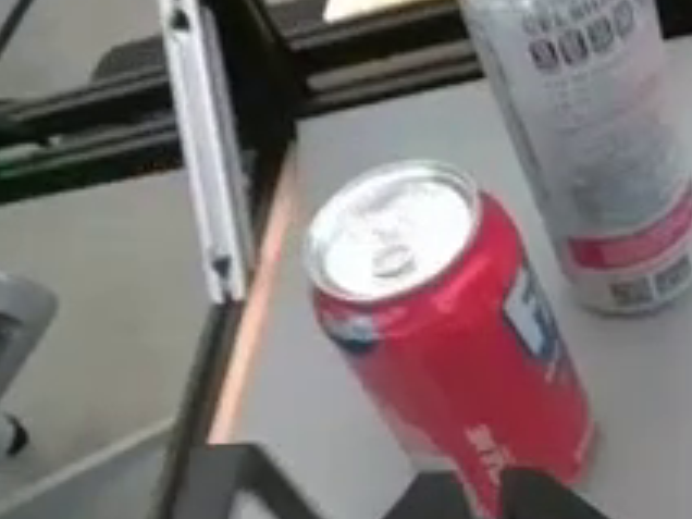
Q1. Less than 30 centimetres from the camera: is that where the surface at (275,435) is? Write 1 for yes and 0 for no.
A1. 0

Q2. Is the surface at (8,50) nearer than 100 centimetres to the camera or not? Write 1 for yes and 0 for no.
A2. 0

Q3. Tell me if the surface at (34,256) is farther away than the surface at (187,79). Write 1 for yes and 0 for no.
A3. 1

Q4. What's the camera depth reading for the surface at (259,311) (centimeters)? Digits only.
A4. 49.2

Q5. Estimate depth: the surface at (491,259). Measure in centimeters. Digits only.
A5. 29.9

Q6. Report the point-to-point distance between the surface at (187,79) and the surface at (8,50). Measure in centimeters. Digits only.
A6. 246.4

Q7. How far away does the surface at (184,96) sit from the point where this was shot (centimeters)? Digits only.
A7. 51.6

